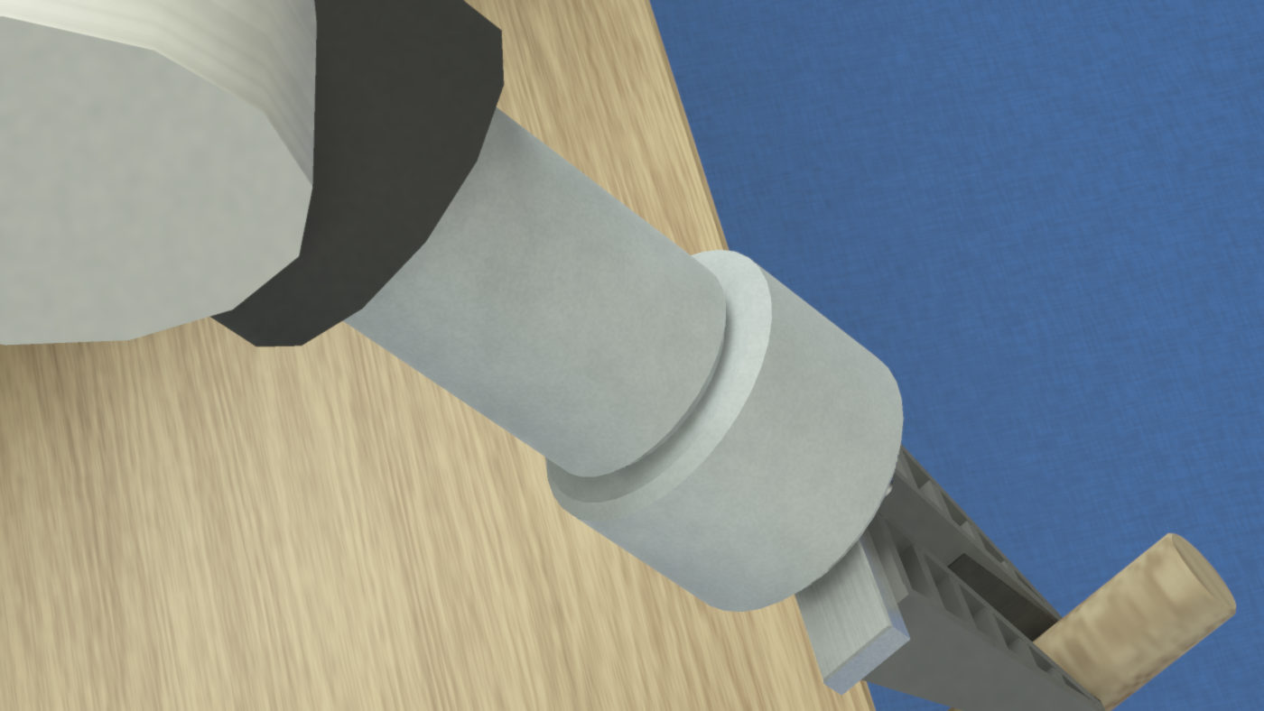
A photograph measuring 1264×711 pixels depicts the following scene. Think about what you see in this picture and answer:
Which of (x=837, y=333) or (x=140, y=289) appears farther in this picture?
(x=837, y=333)

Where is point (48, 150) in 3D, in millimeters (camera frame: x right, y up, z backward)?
(-83, 29, -347)

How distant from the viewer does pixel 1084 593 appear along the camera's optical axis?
142.3cm

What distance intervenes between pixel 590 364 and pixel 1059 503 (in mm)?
1067

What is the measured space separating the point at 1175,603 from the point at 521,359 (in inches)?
6.40

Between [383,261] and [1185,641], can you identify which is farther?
[1185,641]

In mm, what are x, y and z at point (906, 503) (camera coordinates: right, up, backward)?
(56, -30, -498)

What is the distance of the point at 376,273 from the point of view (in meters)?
0.388

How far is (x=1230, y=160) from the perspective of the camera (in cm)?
156.8

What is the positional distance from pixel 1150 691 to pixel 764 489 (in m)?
1.010

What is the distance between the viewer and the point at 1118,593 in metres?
0.507

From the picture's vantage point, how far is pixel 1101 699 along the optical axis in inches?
20.06

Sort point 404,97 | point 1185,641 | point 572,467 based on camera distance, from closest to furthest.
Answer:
1. point 404,97
2. point 572,467
3. point 1185,641

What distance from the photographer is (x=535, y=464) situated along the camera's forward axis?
2.187ft

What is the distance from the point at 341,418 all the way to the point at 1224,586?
0.262 metres

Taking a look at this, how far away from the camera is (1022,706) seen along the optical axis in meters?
0.489

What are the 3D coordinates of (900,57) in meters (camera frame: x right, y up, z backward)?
(0.177, 0.197, -1.605)

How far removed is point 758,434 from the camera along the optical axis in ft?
1.417

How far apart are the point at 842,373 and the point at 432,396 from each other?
24.8cm

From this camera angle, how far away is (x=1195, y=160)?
61.71 inches

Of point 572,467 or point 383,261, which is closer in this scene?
point 383,261

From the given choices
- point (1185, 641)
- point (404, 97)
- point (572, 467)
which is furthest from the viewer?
point (1185, 641)

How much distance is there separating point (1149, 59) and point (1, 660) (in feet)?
3.696
